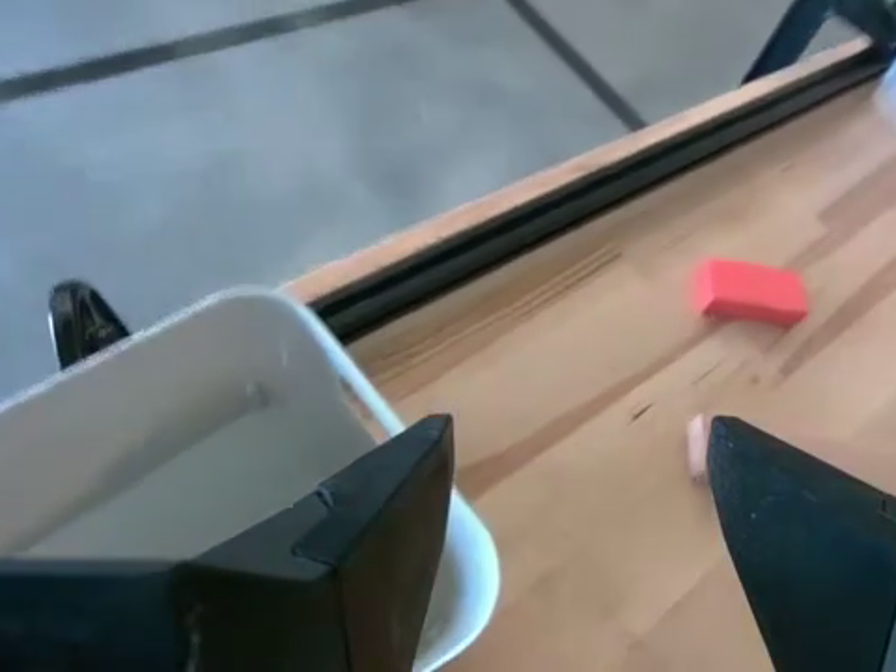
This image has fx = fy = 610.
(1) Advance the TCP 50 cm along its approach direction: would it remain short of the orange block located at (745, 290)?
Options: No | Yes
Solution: No
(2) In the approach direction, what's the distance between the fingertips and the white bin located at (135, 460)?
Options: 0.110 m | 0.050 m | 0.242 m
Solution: 0.110 m
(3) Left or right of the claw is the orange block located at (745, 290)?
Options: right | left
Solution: right
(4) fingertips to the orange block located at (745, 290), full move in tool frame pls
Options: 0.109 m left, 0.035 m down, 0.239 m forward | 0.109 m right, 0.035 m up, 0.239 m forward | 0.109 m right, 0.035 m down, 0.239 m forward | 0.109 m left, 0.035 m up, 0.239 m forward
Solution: 0.109 m right, 0.035 m down, 0.239 m forward
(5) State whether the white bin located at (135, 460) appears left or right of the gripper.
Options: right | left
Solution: left
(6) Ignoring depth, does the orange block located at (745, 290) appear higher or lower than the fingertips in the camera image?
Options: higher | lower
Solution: higher
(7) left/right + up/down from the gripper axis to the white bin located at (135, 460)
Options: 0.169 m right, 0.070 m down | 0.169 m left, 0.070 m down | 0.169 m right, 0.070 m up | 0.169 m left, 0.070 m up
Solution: 0.169 m left, 0.070 m down
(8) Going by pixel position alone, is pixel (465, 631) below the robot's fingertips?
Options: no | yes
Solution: yes
